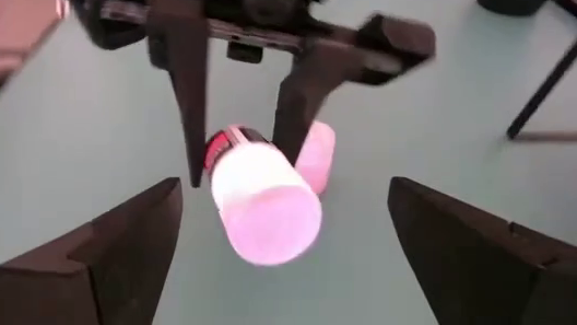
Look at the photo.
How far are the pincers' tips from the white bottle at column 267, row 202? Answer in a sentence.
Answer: From the fingertips, the distance to the white bottle at column 267, row 202 comes to 0.007 m.
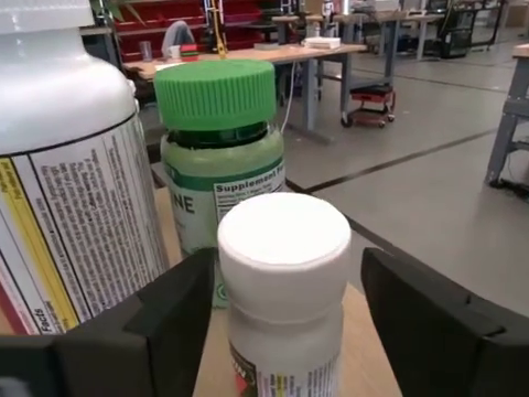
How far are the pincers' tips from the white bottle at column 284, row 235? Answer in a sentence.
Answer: From the fingertips, the distance to the white bottle at column 284, row 235 comes to 0.026 m.
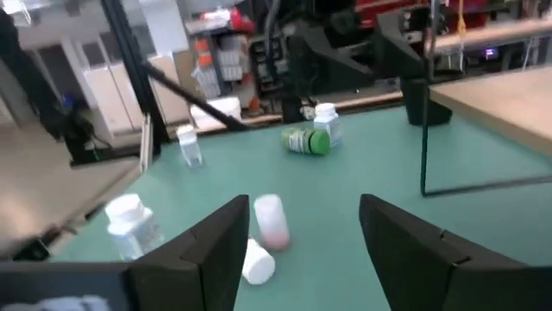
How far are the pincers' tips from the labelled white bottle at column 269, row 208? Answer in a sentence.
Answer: From the fingertips, the distance to the labelled white bottle at column 269, row 208 comes to 0.203 m.
